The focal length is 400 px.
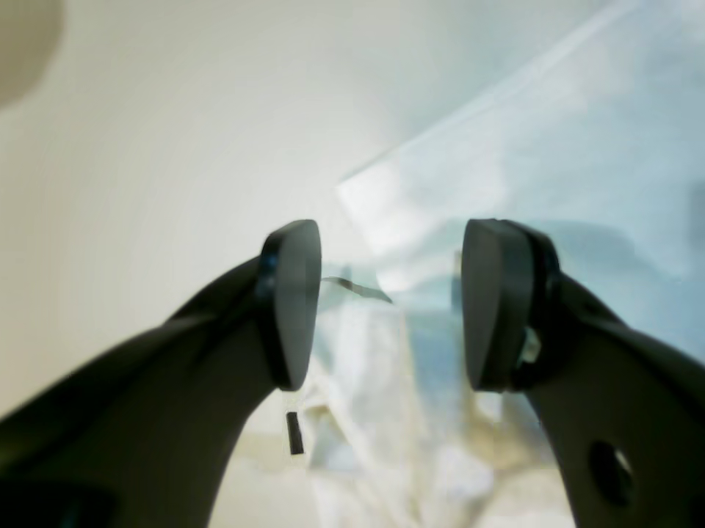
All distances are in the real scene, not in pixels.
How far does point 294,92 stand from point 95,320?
0.169 meters

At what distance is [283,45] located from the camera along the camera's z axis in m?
0.192

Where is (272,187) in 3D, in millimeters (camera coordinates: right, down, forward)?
(-37, -37, 199)

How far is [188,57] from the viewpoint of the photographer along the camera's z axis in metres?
0.212

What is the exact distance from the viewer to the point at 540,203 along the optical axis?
0.506 ft

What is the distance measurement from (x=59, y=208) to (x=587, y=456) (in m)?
0.282

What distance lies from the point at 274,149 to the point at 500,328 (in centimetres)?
15.1

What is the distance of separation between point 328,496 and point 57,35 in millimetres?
285

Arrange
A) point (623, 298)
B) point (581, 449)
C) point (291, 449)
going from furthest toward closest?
point (291, 449) > point (623, 298) > point (581, 449)

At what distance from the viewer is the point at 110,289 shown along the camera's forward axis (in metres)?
0.238

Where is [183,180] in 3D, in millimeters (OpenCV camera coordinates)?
(-85, -42, 217)

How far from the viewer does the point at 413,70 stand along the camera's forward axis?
0.559 feet

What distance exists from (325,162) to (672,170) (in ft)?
0.469

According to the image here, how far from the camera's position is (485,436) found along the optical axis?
0.540ft

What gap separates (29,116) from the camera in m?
0.253

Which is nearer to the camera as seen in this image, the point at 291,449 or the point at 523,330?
the point at 523,330

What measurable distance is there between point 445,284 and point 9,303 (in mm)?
264

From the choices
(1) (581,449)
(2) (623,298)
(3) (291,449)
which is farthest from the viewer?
(3) (291,449)

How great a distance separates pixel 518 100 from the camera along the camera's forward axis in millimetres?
155

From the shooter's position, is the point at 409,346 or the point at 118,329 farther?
the point at 118,329

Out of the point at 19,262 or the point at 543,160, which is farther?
the point at 19,262

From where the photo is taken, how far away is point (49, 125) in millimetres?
247

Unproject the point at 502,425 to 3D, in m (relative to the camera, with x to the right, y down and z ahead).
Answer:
(0.064, 0.069, 0.163)
